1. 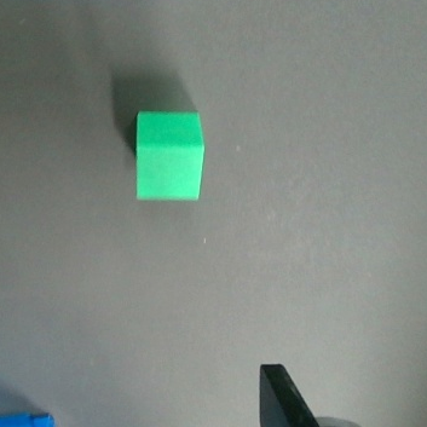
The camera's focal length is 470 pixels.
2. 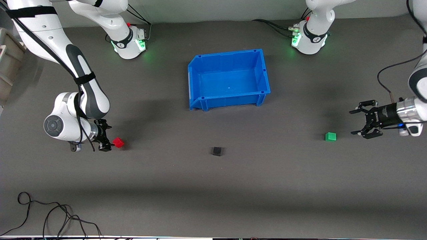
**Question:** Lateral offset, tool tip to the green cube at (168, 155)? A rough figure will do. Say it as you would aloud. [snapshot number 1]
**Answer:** right two centimetres

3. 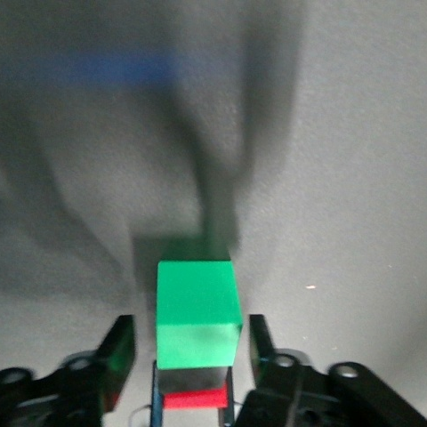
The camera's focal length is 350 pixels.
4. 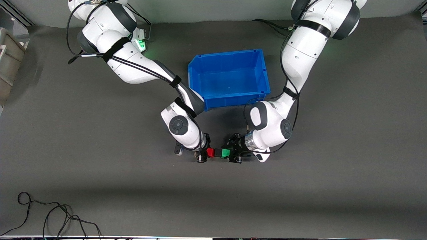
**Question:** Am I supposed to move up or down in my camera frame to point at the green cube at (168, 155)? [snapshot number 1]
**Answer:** up

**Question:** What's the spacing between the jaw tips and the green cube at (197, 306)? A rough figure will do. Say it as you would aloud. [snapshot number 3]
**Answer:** four centimetres

